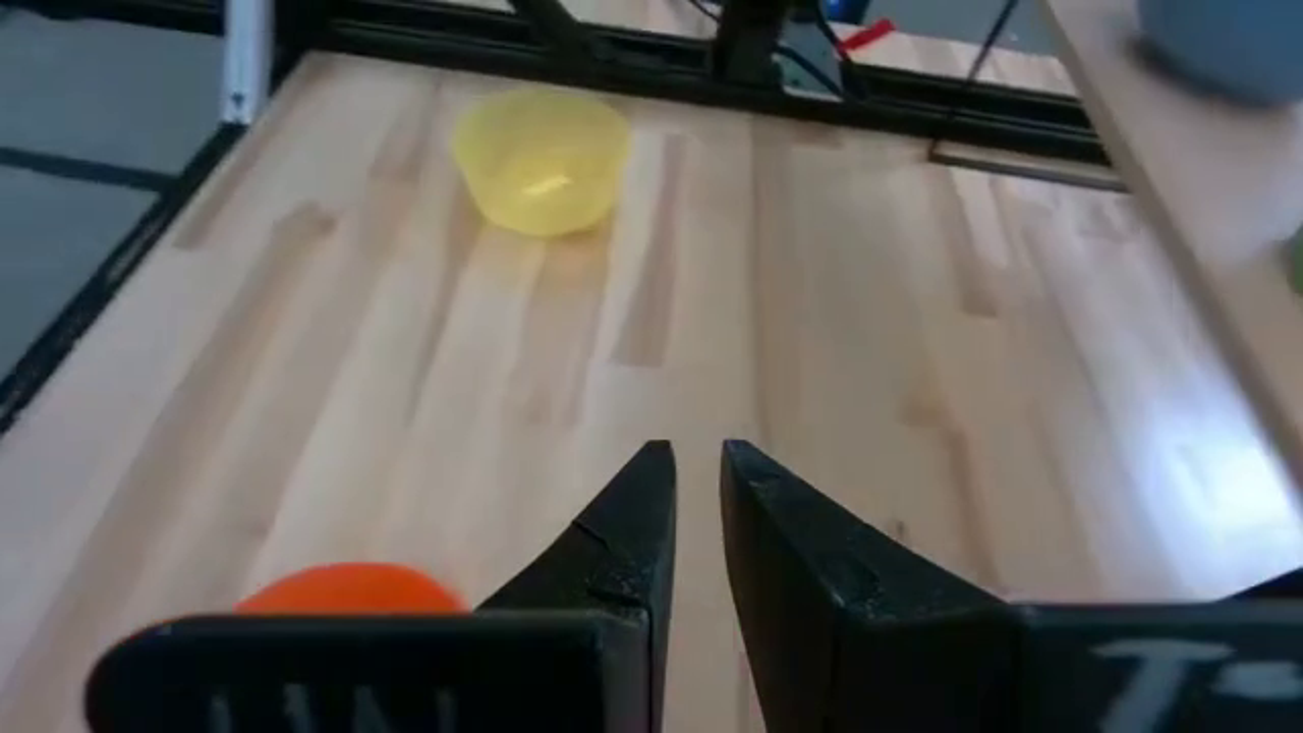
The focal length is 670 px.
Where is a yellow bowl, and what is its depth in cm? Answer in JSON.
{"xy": [540, 139], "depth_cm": 46.9}
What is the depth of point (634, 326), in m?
0.403
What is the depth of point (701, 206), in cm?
47.8
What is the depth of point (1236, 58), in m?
0.321
